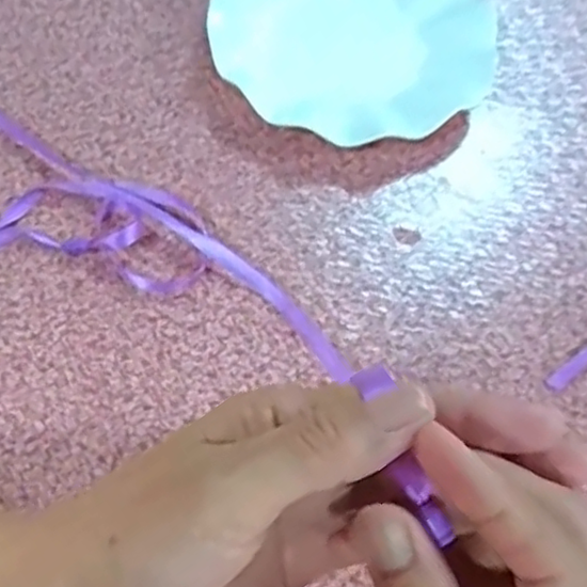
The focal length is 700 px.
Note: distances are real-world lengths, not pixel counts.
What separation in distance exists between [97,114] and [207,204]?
0.099 metres

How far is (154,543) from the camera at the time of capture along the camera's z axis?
0.180 m

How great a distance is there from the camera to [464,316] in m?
0.412

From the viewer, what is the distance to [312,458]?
0.186 m

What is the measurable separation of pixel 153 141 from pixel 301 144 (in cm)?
9.5

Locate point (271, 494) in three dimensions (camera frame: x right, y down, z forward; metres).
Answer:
(-0.006, 0.054, 0.184)

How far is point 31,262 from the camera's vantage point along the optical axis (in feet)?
1.315

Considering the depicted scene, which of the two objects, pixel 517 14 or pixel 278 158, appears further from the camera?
pixel 517 14

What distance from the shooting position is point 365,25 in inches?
19.47

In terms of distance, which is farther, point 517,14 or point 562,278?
point 517,14

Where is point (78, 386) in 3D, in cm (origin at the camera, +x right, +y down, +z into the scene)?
(-11.7, 5.1, 36.9)

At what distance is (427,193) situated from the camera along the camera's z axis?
44.9cm

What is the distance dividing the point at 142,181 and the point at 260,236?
8.2cm

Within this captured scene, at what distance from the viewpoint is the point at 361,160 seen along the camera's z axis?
17.93 inches

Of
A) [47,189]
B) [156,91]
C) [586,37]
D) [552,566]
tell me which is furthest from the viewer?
[586,37]

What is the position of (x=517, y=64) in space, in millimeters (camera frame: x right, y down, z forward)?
(150, -154, 505)

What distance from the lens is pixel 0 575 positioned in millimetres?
190

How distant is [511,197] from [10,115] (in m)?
0.322

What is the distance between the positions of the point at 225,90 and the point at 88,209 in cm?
12.4

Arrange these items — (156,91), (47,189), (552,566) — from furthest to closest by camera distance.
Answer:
1. (156,91)
2. (47,189)
3. (552,566)

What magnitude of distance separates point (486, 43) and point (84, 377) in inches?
12.97

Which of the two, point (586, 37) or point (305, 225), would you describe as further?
point (586, 37)

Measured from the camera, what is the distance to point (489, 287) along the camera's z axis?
424 mm
